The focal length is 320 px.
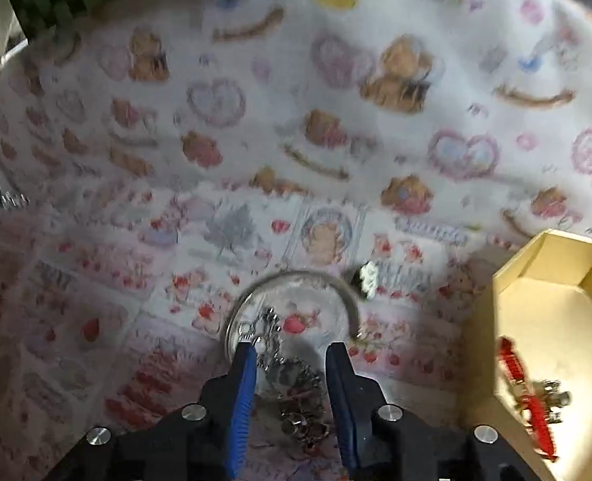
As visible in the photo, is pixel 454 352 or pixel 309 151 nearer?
pixel 454 352

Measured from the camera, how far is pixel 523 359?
4.69 inches

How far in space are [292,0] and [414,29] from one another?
51mm

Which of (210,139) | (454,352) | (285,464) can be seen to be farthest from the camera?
(210,139)

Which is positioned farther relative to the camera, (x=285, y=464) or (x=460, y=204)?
(x=460, y=204)

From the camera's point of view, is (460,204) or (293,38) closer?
(293,38)

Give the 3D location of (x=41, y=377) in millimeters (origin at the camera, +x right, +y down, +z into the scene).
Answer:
(-146, 75, 127)

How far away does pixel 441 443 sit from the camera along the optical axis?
0.063 m

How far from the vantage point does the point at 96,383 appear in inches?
5.06

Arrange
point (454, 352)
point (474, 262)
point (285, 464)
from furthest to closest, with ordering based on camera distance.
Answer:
1. point (474, 262)
2. point (454, 352)
3. point (285, 464)

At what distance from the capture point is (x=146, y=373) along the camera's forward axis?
133mm

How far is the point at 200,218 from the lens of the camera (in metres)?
0.192

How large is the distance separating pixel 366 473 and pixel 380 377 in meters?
0.068

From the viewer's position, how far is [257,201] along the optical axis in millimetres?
196

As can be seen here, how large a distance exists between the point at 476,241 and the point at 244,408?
0.154 meters

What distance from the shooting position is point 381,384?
12.3cm

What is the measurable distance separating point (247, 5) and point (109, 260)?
162mm

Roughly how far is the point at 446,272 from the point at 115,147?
0.795 feet

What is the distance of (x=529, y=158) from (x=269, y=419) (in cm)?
17.3

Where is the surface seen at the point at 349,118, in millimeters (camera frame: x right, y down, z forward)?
(26, -60, 148)

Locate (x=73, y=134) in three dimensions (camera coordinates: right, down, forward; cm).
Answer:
(-18.3, -9.3, 21.0)

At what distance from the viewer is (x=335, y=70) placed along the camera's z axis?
0.424ft

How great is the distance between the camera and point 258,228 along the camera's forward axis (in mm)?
184
